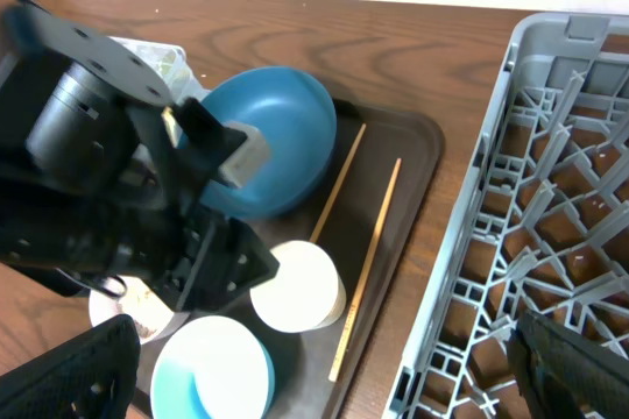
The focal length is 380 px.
Operator: Which way is the small white bowl located at column 160, row 319 from the gripper, left or right?
Robot: Left.
Operator: Left or right: where is the black tray located at column 403, row 135 relative to the jaws?
Robot: Right.
Operator: How far must I push the gripper forward so the fingertips line up with the small light-blue bowl located at column 270, row 98?
Robot: 43.0cm.
Operator: Lateral shift needed to align the end effector with the small light-blue bowl located at column 270, row 98?
Robot: Left: 6.4cm.
Operator: Distance the end effector must still advance to draw even with the small white bowl located at column 160, row 319?
Robot: 25.2cm.
Operator: Teleop check — nudging the hand 20cm forward, would it still be short of the black tray located at column 403, row 135?
Robot: Yes.
